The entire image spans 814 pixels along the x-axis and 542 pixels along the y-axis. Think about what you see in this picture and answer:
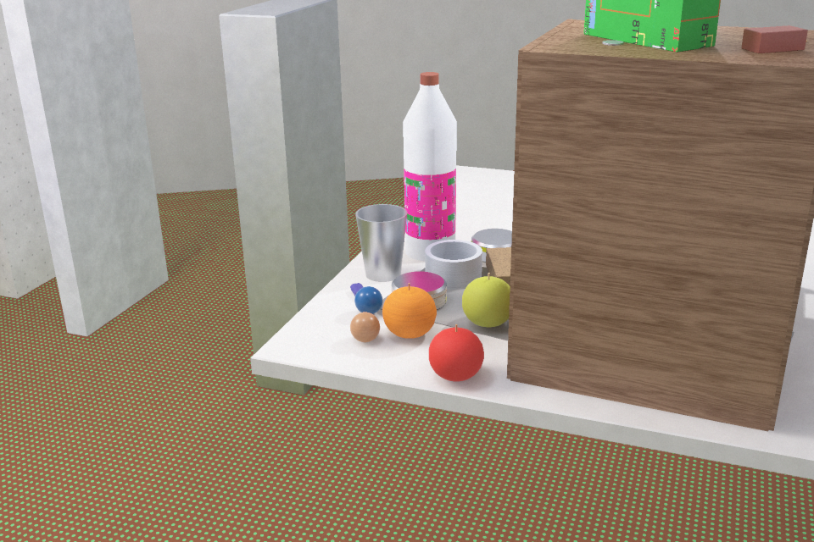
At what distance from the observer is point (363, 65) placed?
433.9 cm

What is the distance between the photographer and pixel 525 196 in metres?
1.034

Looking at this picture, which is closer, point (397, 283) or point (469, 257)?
point (397, 283)

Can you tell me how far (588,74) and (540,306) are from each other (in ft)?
0.960

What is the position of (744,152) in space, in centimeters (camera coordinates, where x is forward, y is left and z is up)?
(91.8, -35.4, 12.5)

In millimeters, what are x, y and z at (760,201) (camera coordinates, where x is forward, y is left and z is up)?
(931, -375, 74)

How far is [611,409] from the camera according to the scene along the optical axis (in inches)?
42.53

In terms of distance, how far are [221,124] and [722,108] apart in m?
3.699

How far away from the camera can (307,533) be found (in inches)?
83.84

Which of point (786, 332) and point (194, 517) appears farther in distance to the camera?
point (194, 517)

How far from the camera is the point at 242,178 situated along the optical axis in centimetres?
244.9

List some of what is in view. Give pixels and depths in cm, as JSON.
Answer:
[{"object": "ball", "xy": [365, 327], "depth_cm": 122.0}]

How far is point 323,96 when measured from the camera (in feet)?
8.345

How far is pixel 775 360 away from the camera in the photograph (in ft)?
3.258

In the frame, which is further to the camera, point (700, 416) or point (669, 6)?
point (700, 416)

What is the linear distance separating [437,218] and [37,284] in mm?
2477

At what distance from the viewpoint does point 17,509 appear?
7.309ft

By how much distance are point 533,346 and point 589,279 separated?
123 millimetres
